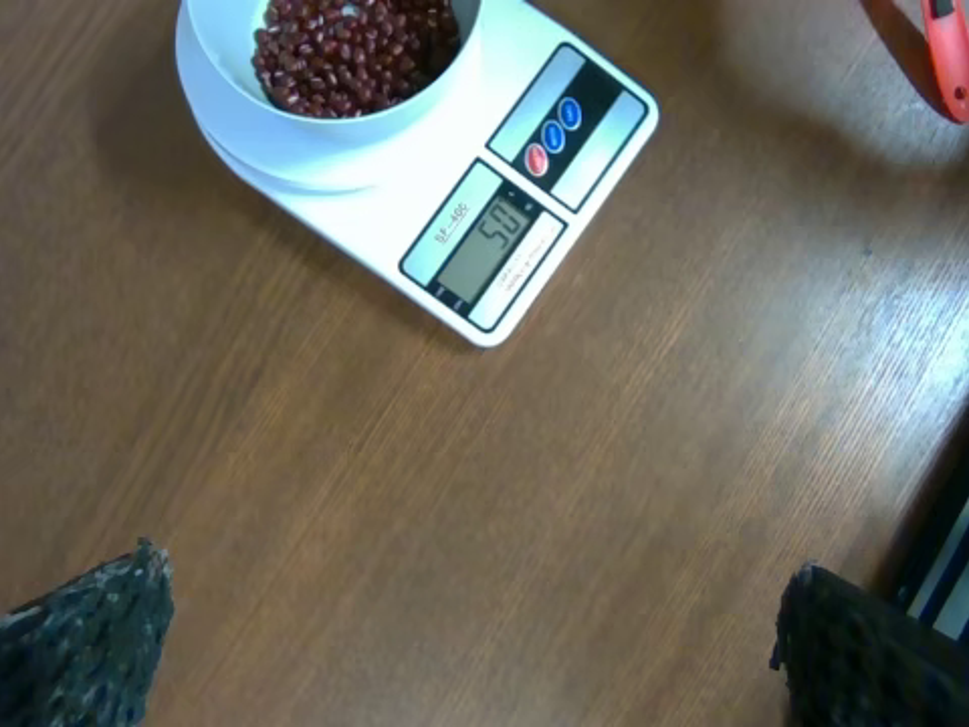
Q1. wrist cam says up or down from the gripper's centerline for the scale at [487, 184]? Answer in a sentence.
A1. Going by the hand-eye camera, the hand must shift toward the scale at [487, 184] up.

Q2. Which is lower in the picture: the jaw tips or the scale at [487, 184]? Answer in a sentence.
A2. The jaw tips are lower in the picture.

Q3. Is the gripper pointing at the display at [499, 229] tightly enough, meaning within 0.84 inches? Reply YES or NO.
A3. YES

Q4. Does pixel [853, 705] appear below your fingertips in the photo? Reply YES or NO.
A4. YES.

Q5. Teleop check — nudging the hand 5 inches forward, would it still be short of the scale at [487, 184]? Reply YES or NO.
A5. YES

